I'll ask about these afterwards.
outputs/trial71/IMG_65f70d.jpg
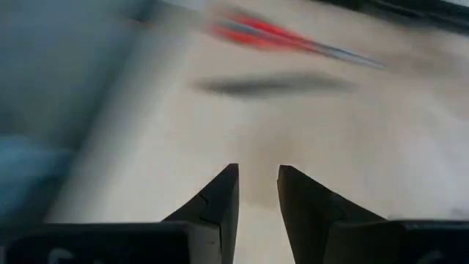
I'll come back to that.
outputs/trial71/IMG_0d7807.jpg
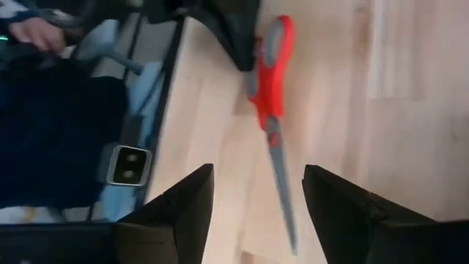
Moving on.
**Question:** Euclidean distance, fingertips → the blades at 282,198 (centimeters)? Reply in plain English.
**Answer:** Straight-line range from the fingertips to the blades at 282,198: 11.0 centimetres.

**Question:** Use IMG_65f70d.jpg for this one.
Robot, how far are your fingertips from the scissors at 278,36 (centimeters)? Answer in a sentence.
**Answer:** The distance separating the scissors at 278,36 from the fingertips is 23.3 centimetres.

